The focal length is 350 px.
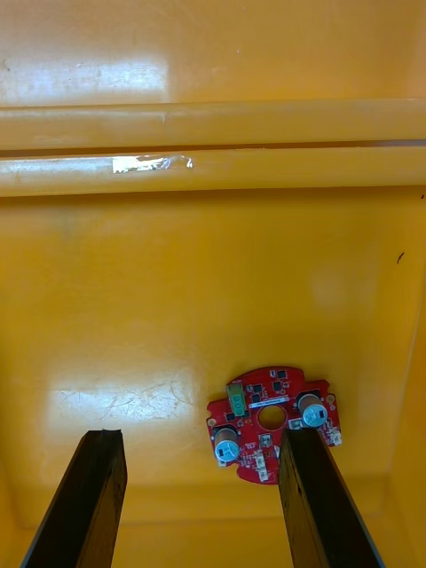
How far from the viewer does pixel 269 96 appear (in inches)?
7.36

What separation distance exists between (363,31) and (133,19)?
11.8cm

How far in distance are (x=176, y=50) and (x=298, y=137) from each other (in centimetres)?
9.4

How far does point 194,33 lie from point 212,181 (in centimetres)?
9.6

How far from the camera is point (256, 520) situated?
28.4cm

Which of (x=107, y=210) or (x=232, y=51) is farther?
(x=107, y=210)

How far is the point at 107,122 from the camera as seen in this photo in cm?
13.1

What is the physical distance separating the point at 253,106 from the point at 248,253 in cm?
9.8

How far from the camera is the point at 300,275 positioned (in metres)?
0.219

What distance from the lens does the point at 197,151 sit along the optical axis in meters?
0.134

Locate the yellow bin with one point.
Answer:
(266, 169)

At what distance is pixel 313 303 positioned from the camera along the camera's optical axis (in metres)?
0.225

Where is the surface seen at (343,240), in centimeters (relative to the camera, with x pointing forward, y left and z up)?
(21.2, -8.5, 2.1)

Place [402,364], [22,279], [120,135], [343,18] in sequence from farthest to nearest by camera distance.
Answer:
[402,364]
[22,279]
[343,18]
[120,135]

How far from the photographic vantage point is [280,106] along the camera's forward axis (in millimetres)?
130

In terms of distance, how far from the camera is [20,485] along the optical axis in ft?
0.890

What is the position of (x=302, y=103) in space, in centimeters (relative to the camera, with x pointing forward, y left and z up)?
(13.0, -3.7, 6.5)

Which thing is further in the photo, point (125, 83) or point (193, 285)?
point (193, 285)
